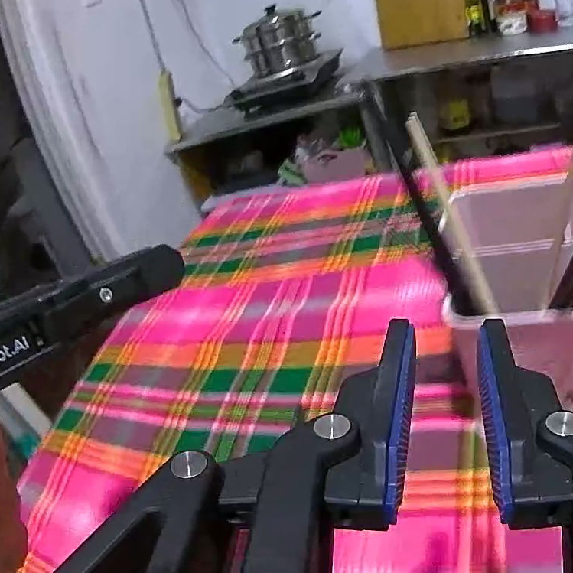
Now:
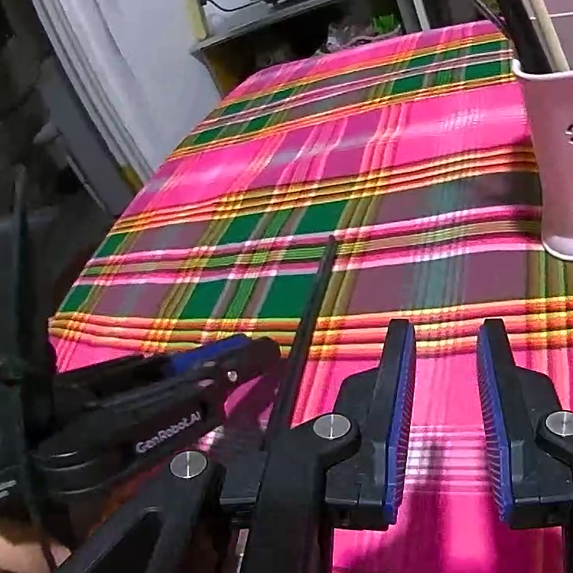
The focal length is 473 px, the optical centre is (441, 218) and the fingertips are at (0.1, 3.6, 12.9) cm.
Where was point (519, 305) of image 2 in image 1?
[452, 476]
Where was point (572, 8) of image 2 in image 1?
[494, 240]
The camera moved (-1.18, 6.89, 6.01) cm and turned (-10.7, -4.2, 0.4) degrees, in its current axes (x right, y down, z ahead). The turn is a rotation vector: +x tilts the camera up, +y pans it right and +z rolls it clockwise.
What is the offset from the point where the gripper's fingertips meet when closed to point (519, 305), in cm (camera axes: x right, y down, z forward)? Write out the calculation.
Same point in image 1: (452, 476)
Lens distortion: too large to triangulate
Depth: about 24.1 cm
Right of the camera = (x - centre x) * depth / focal length = (519 - 441) * 24.1 / 473 = 4.0 cm
Down from the camera = (y - centre y) * depth / focal length = (305 - 218) * 24.1 / 473 = 4.4 cm
From the fingertips = (right, down, depth) - fingertips = (4.0, 4.4, 24.1) - (0.1, 3.6, 12.9) = (3.9, 0.8, 11.2) cm
Between the fingers? no
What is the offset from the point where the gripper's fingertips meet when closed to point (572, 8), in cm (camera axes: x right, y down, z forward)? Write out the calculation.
Same point in image 1: (494, 240)
Lens distortion: too large to triangulate
Depth: about 25.0 cm
Right of the camera: about 7.7 cm
Down from the camera: about -12.3 cm
From the fingertips = (right, down, depth) - fingertips = (7.7, -12.3, 25.0) - (0.1, 3.6, 12.9) = (7.6, -15.9, 12.1) cm
Between the fingers? no
